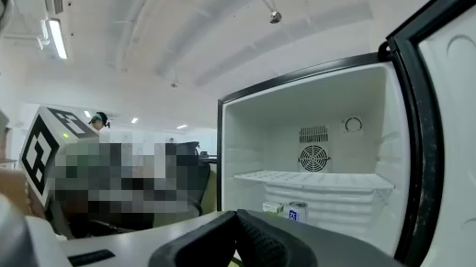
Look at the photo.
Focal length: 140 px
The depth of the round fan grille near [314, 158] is 38.9cm.
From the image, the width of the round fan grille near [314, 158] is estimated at 8.4cm.
